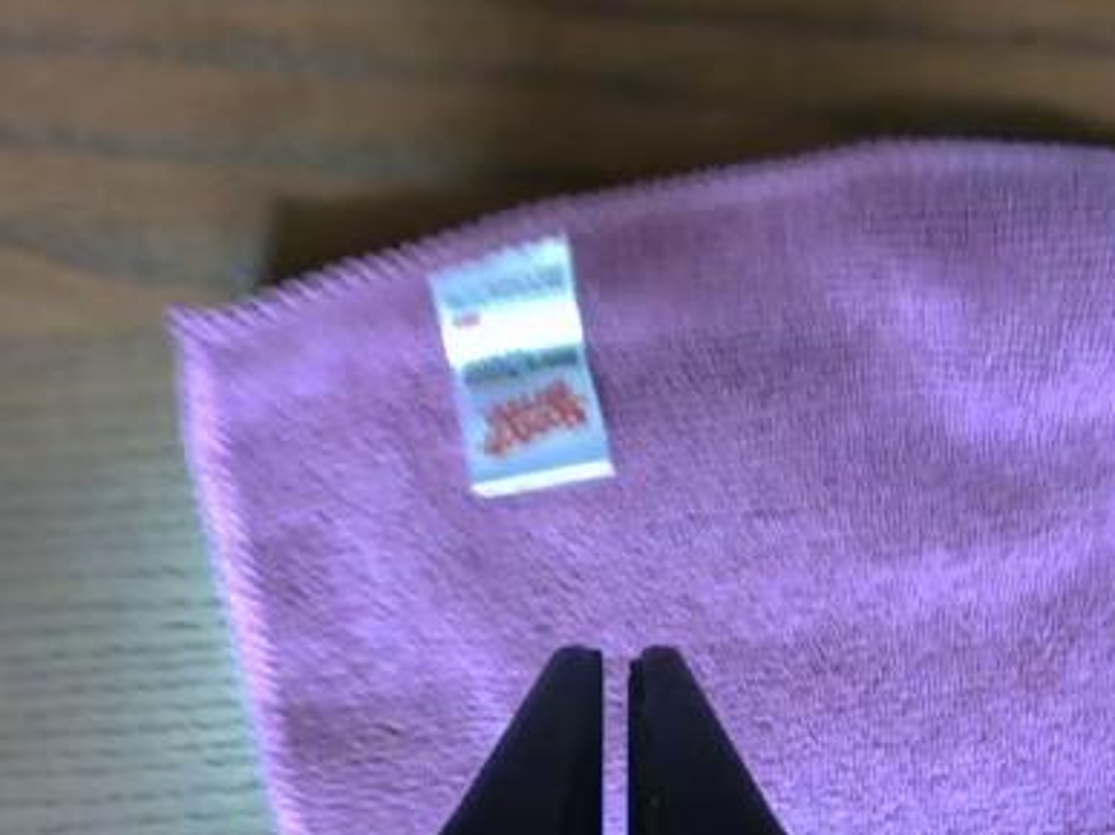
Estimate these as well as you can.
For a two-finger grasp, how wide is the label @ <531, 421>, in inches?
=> 0.8 inches
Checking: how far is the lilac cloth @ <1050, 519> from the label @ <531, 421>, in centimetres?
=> 8.5 centimetres
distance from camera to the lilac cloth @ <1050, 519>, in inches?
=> 5.9 inches
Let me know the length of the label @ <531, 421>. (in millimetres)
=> 36 millimetres
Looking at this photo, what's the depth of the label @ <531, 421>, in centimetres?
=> 14.4 centimetres
